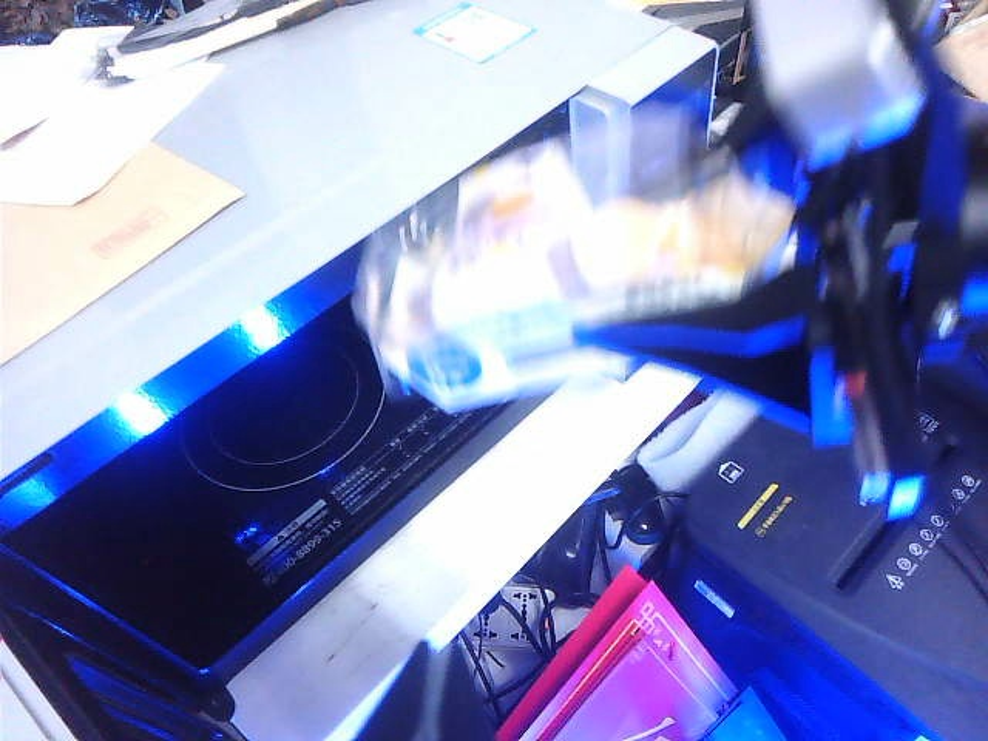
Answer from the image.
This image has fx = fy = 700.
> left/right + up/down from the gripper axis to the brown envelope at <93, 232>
left by 0.192m and down by 0.026m
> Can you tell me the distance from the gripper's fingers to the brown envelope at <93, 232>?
0.327m
